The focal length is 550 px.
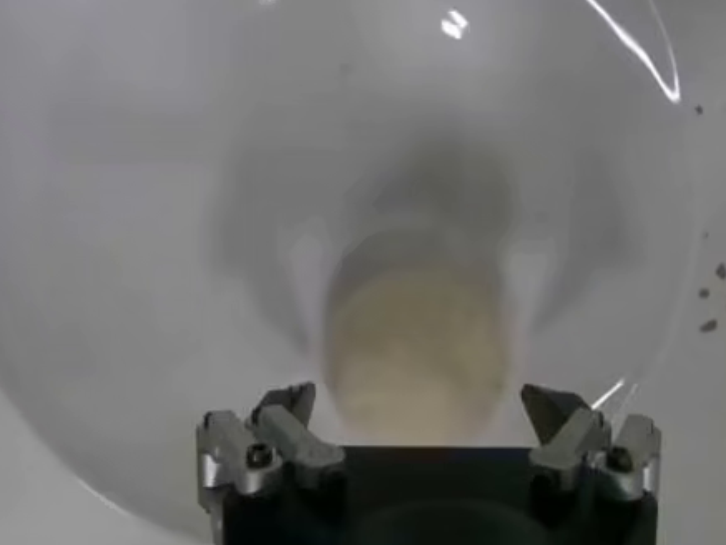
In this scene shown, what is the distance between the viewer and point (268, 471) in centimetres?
14.4

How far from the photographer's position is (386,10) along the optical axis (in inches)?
9.29

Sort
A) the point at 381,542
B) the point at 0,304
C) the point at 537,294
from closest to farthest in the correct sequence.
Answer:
the point at 381,542 → the point at 0,304 → the point at 537,294

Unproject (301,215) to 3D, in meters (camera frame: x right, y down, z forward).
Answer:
(-0.027, -0.025, 0.242)

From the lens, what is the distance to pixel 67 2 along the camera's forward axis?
0.21 meters

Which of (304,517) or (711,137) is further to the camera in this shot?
(711,137)

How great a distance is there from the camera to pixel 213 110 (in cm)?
23.3

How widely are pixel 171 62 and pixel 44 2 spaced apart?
0.05m

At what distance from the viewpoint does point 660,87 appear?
0.802 ft

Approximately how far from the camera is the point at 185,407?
24.5 cm

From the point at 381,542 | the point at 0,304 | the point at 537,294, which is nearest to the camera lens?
the point at 381,542

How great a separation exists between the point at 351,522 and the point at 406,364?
0.391 feet

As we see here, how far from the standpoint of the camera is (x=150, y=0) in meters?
0.22

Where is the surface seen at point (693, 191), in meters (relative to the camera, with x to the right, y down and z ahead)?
(0.168, -0.041, 0.264)

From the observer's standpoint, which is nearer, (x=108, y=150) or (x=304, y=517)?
(x=304, y=517)

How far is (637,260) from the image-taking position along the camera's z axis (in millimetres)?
257

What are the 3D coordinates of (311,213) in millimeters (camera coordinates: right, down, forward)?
(-23, -26, 243)

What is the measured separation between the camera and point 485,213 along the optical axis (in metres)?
0.25

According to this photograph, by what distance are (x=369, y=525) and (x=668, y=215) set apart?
210mm

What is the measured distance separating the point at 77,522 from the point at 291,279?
14.2cm

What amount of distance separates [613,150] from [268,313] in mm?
178

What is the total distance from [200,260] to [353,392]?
9.0 centimetres
